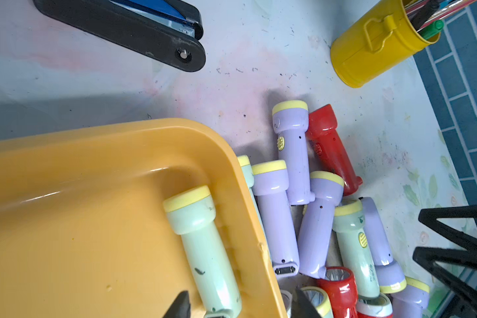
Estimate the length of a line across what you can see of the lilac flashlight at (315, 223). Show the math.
Real size ≈ 3.6 cm
Edge pixels: (301, 221), (331, 227)
Size in pixels = √((331 - 301)² + (227 - 221)²) = 31 px
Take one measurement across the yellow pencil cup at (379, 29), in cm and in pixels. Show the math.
Real size ≈ 8.5 cm
Edge pixels: (365, 14), (405, 58)
Size in pixels = √((405 - 365)² + (58 - 14)²) = 59 px
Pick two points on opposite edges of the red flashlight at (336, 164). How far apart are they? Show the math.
Real size ≈ 11.8 cm
Edge pixels: (314, 111), (349, 194)
Size in pixels = √((349 - 314)² + (194 - 111)²) = 90 px
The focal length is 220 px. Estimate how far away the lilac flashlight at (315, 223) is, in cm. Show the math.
Distance from the camera = focal length × real size / size in pixels = 220 × 3.6 / 31 = 25.5 cm
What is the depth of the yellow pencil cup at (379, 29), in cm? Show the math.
Distance from the camera = focal length × real size / size in pixels = 220 × 8.5 / 59 = 31.7 cm
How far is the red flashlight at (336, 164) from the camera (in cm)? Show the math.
Distance from the camera = focal length × real size / size in pixels = 220 × 11.8 / 90 = 28.8 cm
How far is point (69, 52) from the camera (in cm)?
21.3
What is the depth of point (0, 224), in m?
0.172
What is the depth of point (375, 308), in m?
0.273
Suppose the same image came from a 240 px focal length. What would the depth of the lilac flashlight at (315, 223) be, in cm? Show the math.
Distance from the camera = focal length × real size / size in pixels = 240 × 3.6 / 31 = 27.9 cm
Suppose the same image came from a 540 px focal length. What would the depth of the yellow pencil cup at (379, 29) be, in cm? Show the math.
Distance from the camera = focal length × real size / size in pixels = 540 × 8.5 / 59 = 77.8 cm
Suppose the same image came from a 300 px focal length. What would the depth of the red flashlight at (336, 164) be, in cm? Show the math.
Distance from the camera = focal length × real size / size in pixels = 300 × 11.8 / 90 = 39.3 cm
